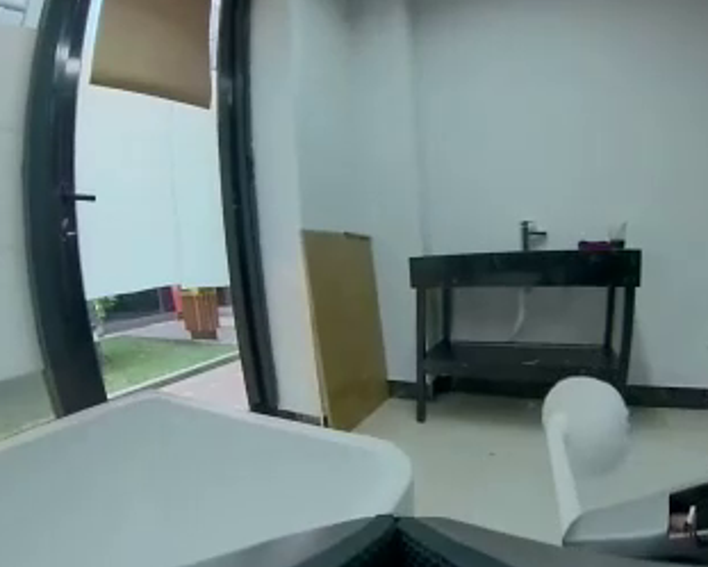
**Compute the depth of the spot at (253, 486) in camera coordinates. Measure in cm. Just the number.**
53.6

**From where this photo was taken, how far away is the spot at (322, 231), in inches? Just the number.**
66.0

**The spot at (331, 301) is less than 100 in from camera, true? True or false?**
True

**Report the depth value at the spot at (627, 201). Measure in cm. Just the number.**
151.2

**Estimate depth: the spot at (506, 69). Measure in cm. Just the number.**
178.4

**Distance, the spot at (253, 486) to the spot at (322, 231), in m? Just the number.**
1.292

